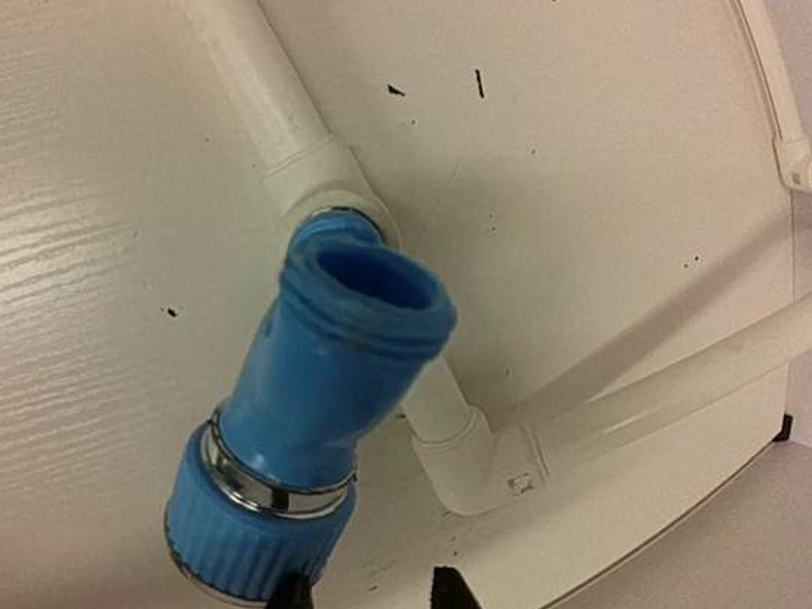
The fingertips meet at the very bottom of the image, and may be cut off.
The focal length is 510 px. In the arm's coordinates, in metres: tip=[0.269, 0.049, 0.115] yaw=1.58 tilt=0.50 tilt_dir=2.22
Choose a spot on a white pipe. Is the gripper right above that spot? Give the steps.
White pipe: pixel (747, 360)
Going straight down, the gripper lands at: (257, 412)
Gap right in the image ≈ 0.210 m
Gap up in the image ≈ 0.017 m
Image right, in the arm's axes = (cos(yaw), sin(yaw)) = (cos(1.58), sin(1.58)) = (-0.009, 1.000)
Image up, in the arm's axes = (-sin(yaw), cos(yaw)) = (-1.000, -0.009)
Move = gap right × image right + gap up × image up = 0.210 × (-0.009, 1.000) + 0.017 × (-1.000, -0.009) = (-0.019, 0.210) m
Goal = tip + move = (0.269, 0.049) + (-0.019, 0.210) = (0.250, 0.259) m
Distance to move = √((-0.019)² + 0.210²) = 0.211 m
Lined up (within 0.02 m)? 0.211 ≥ 0.02, so no
